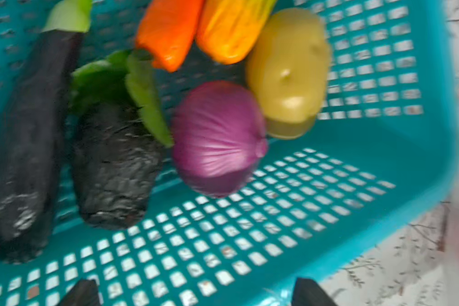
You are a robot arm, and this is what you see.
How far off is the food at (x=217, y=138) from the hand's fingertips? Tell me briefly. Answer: 4.0 inches, roughly.
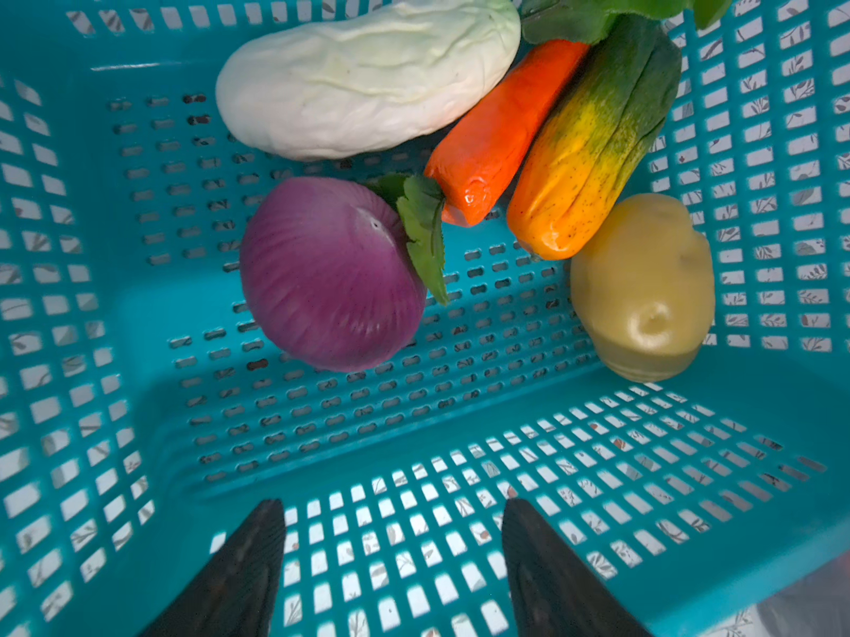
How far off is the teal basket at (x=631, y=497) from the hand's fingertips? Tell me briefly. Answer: 4.4 inches, roughly.
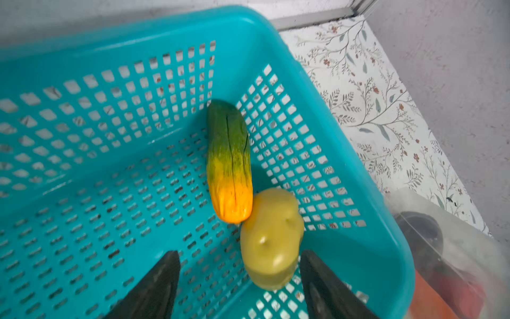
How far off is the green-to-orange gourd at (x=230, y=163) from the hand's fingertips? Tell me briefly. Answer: 3.8 inches, roughly.
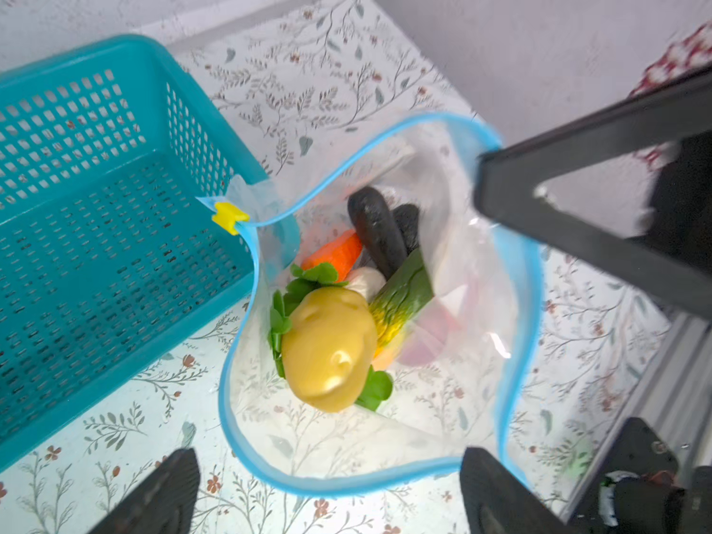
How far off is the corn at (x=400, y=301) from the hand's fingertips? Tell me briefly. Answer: 7.4 inches, roughly.
